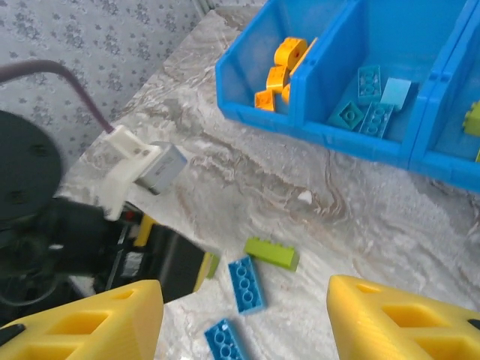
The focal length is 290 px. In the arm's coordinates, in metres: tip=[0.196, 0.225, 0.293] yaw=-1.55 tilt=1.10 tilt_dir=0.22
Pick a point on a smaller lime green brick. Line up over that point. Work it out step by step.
Smaller lime green brick: at (275, 254)
Going straight down, the gripper lands at: (339, 355)
Offset right in the image ~ -0.051 m
Offset up in the image ~ 0.106 m
Image right, in the arm's axes = (cos(yaw), sin(yaw)) = (cos(-1.55), sin(-1.55)) = (0.021, -1.000)
Image up, in the arm's axes = (-sin(yaw), cos(yaw)) = (1.000, 0.021)
Move = offset right * image right + offset up * image up = -0.051 * (0.021, -1.000) + 0.106 * (1.000, 0.021) = (0.105, 0.053) m
Target = tip + move = (0.196, 0.225) + (0.105, 0.053) = (0.301, 0.278) m
Distance to move = sqrt(0.105**2 + 0.053**2) = 0.118 m
Lined up to begin with (within 0.02 m)? 0.118 >= 0.02, so no
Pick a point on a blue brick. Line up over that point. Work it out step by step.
Blue brick: at (247, 286)
Going straight down, the gripper lands at: (339, 355)
Offset right in the image ~ -0.094 m
Offset up in the image ~ 0.078 m
Image right, in the arm's axes = (cos(yaw), sin(yaw)) = (cos(-1.55), sin(-1.55)) = (0.021, -1.000)
Image up, in the arm's axes = (-sin(yaw), cos(yaw)) = (1.000, 0.021)
Move = offset right * image right + offset up * image up = -0.094 * (0.021, -1.000) + 0.078 * (1.000, 0.021) = (0.076, 0.096) m
Target = tip + move = (0.196, 0.225) + (0.076, 0.096) = (0.272, 0.321) m
Distance to move = sqrt(0.076**2 + 0.096**2) = 0.122 m
Lined up to begin with (within 0.02 m)? 0.122 >= 0.02, so no
